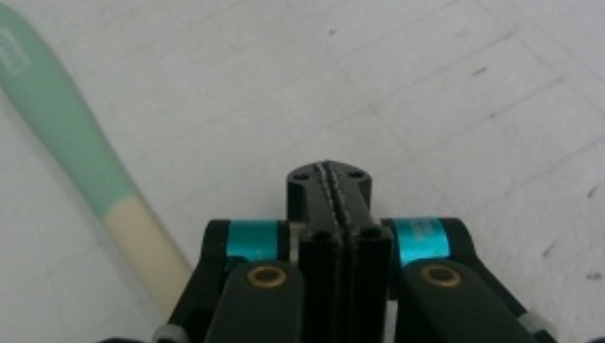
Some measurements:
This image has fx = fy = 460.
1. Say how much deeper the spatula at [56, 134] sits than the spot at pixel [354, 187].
42 mm.
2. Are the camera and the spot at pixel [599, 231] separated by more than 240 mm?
No.
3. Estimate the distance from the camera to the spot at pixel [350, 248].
75 mm.
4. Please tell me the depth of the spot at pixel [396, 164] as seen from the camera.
116 mm.
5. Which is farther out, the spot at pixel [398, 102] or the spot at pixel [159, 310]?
The spot at pixel [398, 102].
